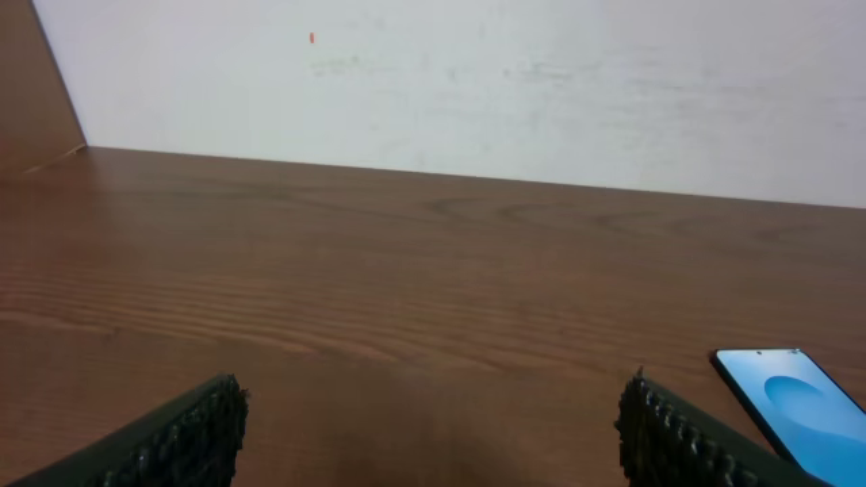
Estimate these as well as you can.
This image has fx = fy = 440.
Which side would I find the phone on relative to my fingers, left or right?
Right.

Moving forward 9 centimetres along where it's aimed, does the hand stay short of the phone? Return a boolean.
True

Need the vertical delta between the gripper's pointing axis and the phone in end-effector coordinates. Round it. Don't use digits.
Down by sixteen centimetres.

